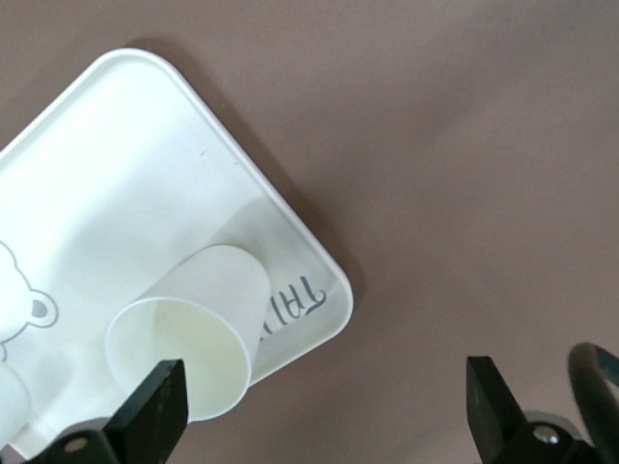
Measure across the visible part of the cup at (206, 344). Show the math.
Actual span ≈ 7.2 cm
Endpoints: (157, 283), (244, 392)
Span in the image = √((244 − 157)² + (392 − 283)²) = 139 px
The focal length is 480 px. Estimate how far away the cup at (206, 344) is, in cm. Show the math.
Distance from the camera = focal length × actual span / span in the image = 480 × 7.2 / 139 = 24.9 cm
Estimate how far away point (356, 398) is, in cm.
34.2
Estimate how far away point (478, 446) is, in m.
0.13
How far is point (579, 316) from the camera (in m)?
0.31
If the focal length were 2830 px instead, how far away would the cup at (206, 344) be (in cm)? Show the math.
Distance from the camera = focal length × actual span / span in the image = 2830 × 7.2 / 139 = 146.6 cm
